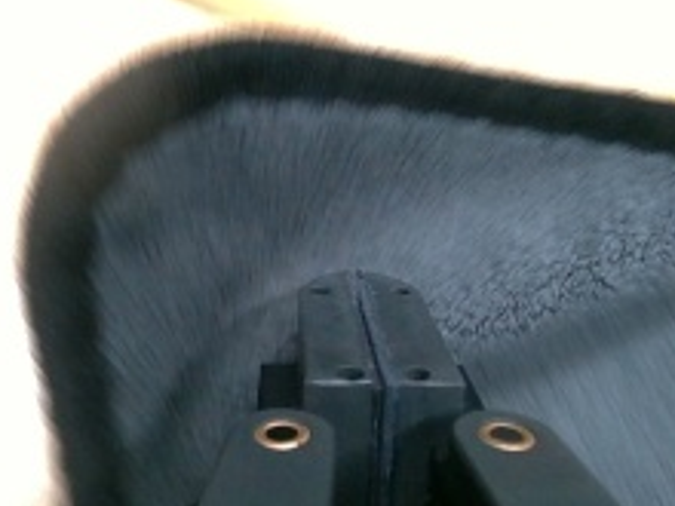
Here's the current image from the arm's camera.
How far off is the spot at (50,421) from the spot at (32,246) in inches? Format: JSON
Answer:
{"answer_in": 1.3}
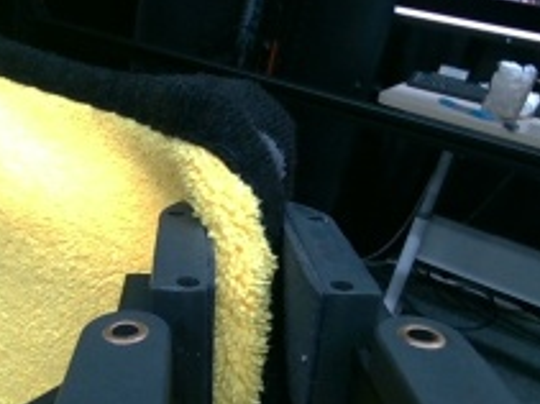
How far off is the spot at (126,300) from the spot at (246,139) in inches? Format: JSON
Answer:
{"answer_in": 1.4}
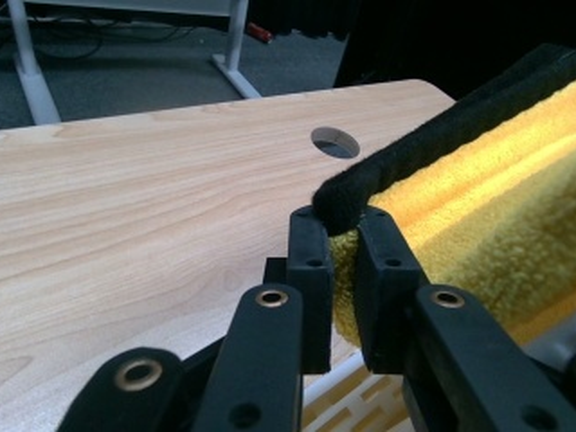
How far off is the spot at (103,279) from the spot at (407,87) in inches? Format: JSON
Answer:
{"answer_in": 17.6}
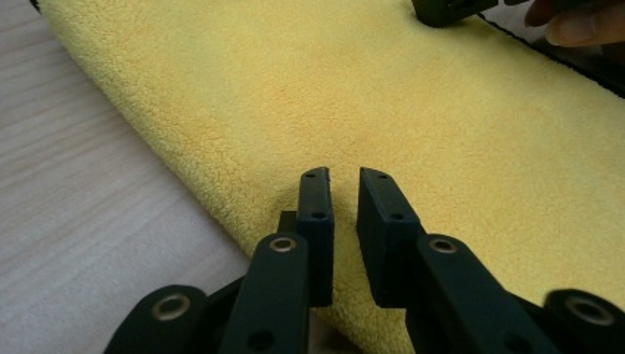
How far off is the spot at (186,239) from the spot at (528,74) in inches? Format: JSON
Answer:
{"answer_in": 7.3}
